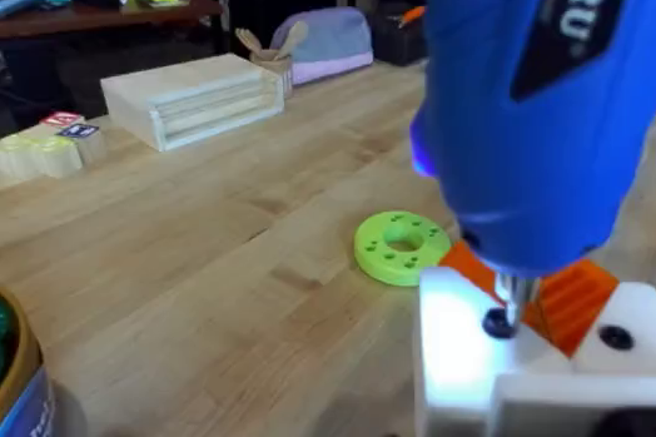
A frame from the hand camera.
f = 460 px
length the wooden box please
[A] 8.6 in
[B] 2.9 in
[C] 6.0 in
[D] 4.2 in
A
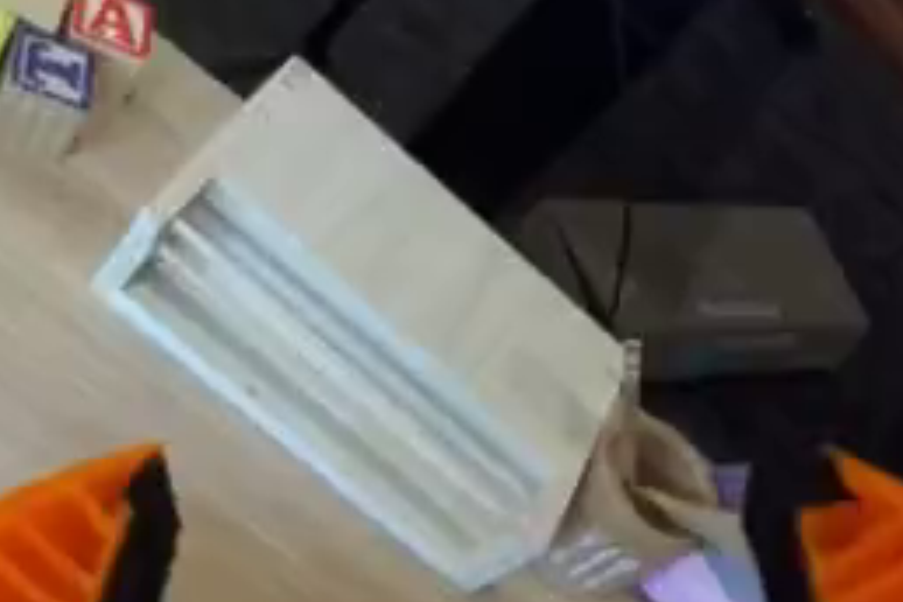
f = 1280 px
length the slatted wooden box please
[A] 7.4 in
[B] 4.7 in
A
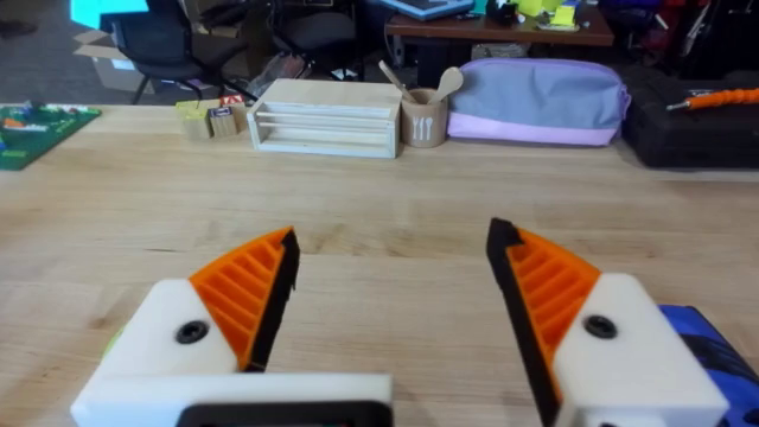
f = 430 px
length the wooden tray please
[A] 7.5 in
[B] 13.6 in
A
